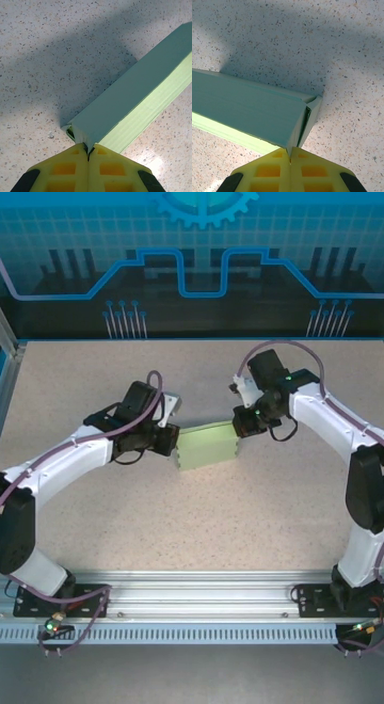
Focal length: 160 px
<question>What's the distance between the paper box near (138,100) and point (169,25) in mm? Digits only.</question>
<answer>227</answer>
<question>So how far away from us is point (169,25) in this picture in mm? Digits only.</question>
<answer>279</answer>
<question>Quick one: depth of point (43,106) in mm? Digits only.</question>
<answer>204</answer>
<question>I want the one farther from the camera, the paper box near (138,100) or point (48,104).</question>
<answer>point (48,104)</answer>
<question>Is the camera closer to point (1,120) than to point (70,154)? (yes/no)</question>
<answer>No.</answer>
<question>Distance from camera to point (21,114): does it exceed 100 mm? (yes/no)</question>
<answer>Yes.</answer>
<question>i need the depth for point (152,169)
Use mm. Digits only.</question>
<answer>230</answer>
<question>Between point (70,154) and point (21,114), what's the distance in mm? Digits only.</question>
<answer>146</answer>
